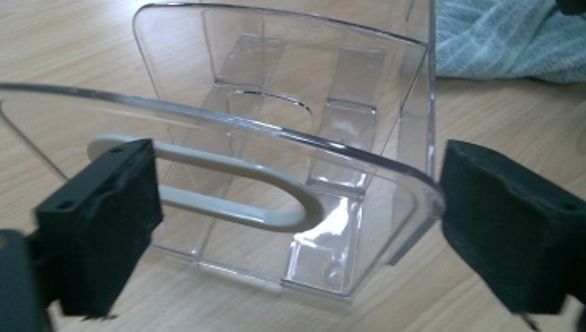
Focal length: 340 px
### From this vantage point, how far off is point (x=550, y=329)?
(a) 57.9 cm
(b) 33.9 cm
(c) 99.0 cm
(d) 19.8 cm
(d)

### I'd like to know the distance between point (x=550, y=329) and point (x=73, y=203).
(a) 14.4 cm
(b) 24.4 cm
(b)

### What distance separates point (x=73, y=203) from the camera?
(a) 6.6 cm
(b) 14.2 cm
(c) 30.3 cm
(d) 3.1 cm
(a)

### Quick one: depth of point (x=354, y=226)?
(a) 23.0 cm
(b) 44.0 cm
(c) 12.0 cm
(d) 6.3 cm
(a)

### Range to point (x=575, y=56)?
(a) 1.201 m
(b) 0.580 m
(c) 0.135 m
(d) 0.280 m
(d)

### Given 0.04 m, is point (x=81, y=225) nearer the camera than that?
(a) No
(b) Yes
(a)

